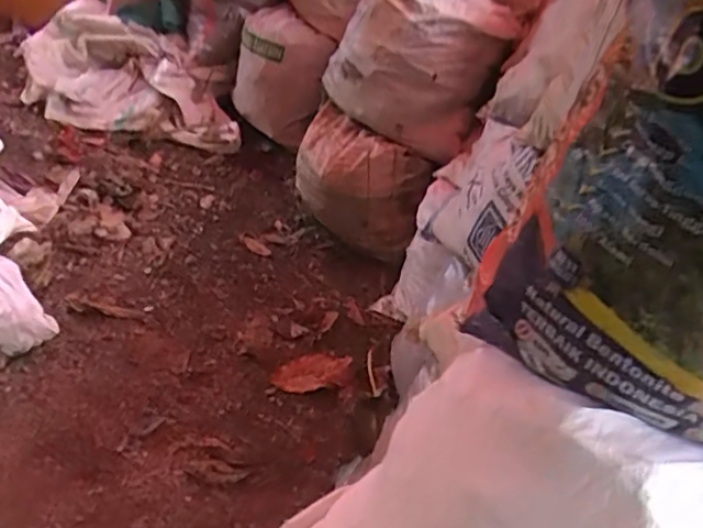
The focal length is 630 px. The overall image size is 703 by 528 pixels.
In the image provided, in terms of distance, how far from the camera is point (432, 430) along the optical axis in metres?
0.515

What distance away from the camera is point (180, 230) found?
147.2 centimetres

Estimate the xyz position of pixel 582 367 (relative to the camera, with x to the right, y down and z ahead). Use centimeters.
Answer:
(16.3, 7.3, 45.0)

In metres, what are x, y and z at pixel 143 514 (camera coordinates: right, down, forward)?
(-0.317, 0.380, 0.957)

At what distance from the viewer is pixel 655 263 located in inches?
14.80

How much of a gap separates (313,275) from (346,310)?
128mm

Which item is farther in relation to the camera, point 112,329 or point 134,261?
point 134,261

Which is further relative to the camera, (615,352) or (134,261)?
(134,261)

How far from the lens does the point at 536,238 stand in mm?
471

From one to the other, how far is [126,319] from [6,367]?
22.7cm

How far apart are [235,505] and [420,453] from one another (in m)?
0.573

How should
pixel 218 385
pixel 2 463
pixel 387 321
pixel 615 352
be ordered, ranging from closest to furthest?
pixel 615 352
pixel 2 463
pixel 218 385
pixel 387 321

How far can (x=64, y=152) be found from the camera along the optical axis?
5.103ft

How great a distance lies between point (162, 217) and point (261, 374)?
19.85 inches

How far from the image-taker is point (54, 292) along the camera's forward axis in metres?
1.256

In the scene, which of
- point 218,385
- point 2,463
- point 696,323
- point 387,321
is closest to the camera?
point 696,323

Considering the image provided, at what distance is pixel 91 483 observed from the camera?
0.984 m

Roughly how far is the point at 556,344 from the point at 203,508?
71.5 cm

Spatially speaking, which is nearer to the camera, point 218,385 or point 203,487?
point 203,487

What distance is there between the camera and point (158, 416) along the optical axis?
1.096m

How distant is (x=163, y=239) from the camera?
142.8 cm

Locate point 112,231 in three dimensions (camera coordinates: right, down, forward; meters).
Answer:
(-0.532, -0.072, 1.398)

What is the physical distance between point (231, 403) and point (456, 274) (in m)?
0.472
